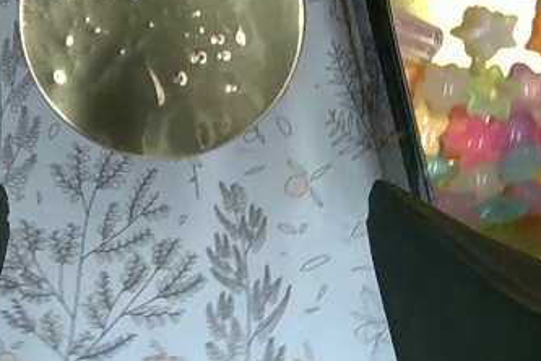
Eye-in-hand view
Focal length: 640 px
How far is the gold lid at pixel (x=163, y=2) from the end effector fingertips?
60 millimetres
